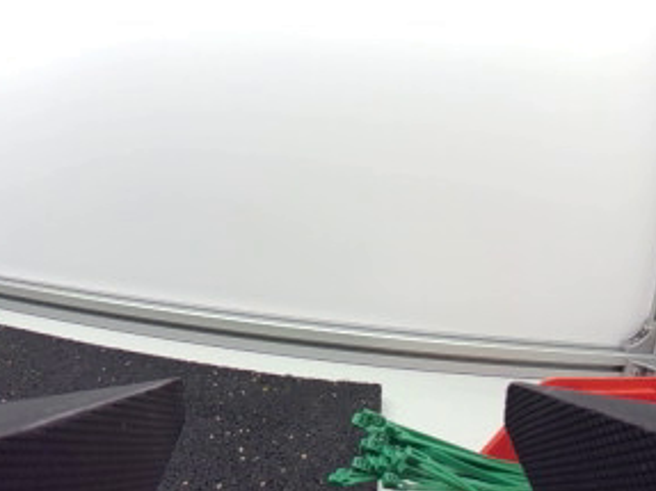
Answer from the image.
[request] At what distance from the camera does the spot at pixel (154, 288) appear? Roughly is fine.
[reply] That's 67 cm.
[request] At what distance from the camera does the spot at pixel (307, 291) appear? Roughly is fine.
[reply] That's 64 cm.
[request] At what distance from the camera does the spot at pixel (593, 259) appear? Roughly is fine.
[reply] That's 59 cm.
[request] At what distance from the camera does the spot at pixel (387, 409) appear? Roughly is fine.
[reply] That's 49 cm.
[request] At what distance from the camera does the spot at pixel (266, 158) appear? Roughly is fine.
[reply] That's 62 cm.
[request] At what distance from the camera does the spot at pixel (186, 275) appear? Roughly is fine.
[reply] That's 66 cm.
